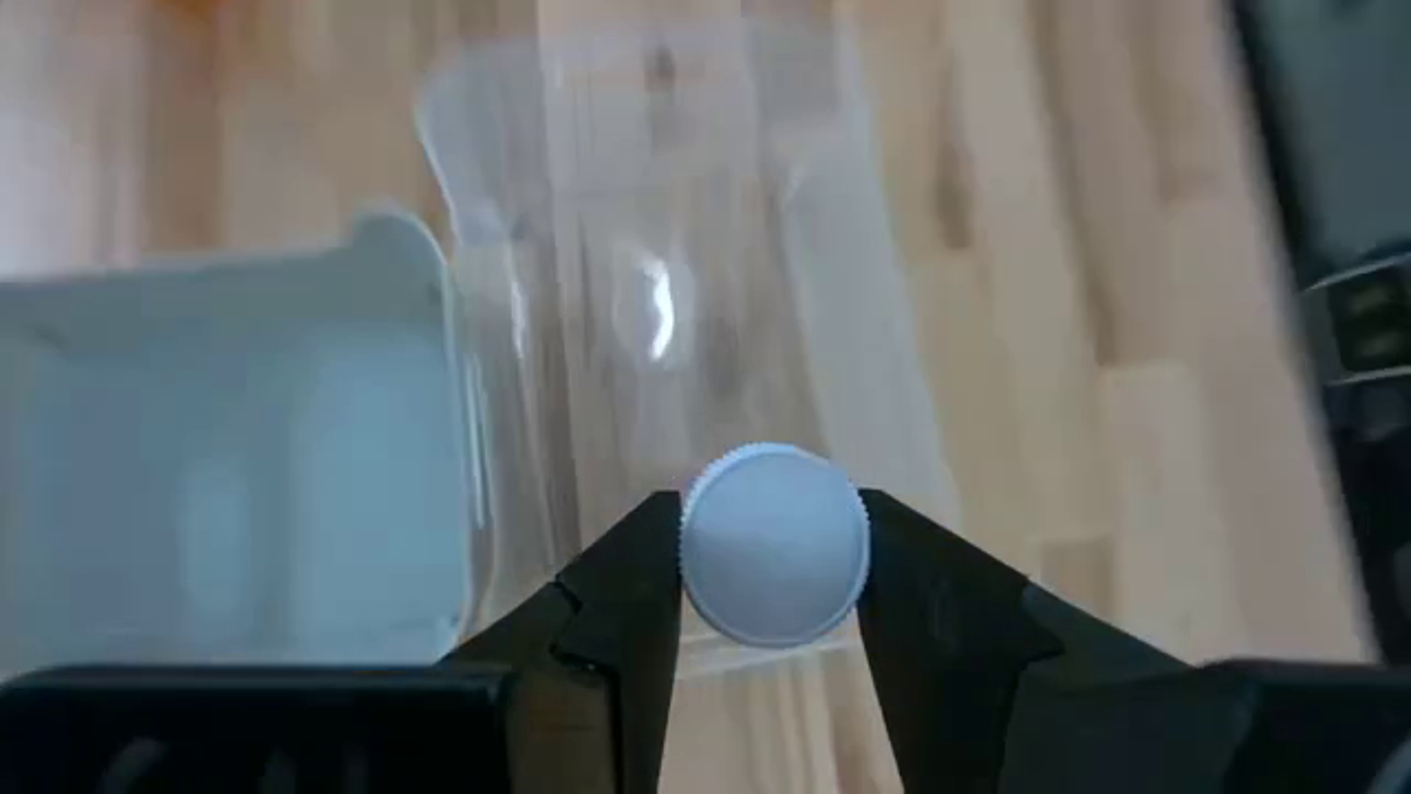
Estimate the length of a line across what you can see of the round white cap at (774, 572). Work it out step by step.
Real size ~ 2.8 cm
Opposite edges: (774, 444), (774, 647)
Size in the image = 647 - 444 = 203 px
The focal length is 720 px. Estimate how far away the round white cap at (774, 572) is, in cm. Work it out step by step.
Depth = focal length * real size / size in the image = 720 * 2.8 / 203 = 9.9 cm
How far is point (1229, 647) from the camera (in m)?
0.293
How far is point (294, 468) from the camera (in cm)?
27.6
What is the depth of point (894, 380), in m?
0.298
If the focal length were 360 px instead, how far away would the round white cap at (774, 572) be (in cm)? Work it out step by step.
Depth = focal length * real size / size in the image = 360 * 2.8 / 203 = 5.0 cm
